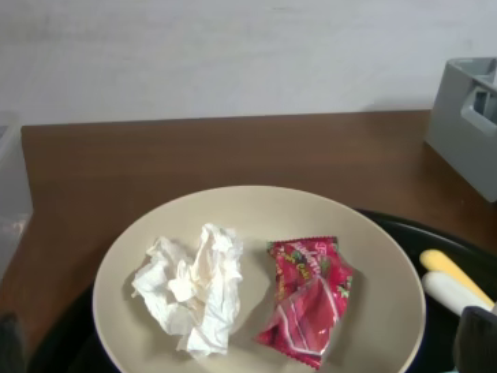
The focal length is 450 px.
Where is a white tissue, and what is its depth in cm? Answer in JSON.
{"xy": [186, 288], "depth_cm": 28.1}
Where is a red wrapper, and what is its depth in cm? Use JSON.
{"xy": [314, 272], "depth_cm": 30.3}
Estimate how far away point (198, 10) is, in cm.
55.8
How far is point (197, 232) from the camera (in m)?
0.344
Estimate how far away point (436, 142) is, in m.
0.546
